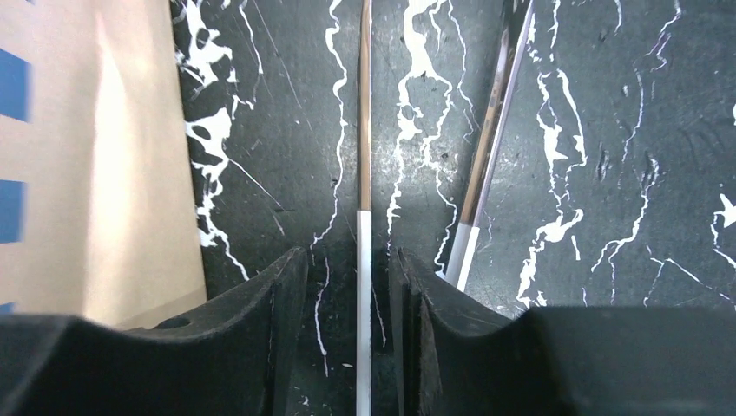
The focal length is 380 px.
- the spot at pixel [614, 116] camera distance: 168mm
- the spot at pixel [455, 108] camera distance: 169mm
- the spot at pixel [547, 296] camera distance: 170mm
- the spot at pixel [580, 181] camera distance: 168mm
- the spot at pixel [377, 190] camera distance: 170mm
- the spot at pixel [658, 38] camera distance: 167mm
